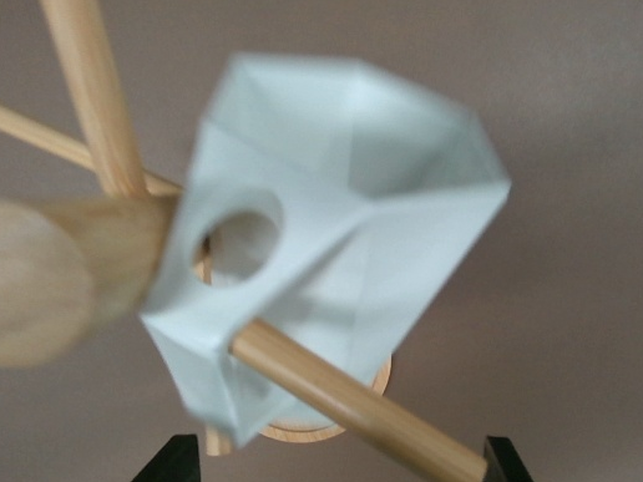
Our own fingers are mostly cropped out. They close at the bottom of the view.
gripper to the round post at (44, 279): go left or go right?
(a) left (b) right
a
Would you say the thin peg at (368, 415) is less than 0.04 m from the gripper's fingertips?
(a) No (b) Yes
a
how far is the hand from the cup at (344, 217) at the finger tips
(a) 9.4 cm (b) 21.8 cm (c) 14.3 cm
a
